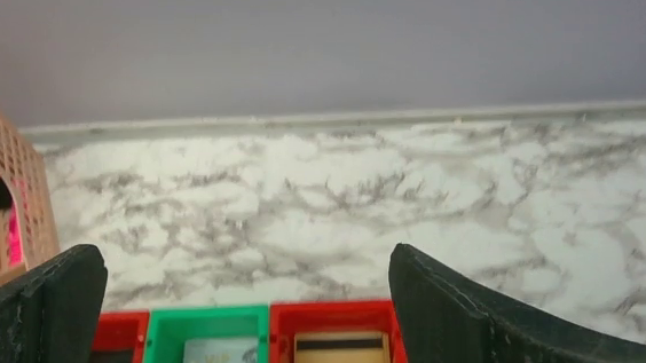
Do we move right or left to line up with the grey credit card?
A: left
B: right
A
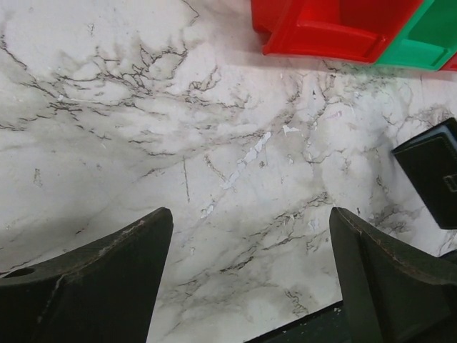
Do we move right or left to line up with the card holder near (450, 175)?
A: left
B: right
B
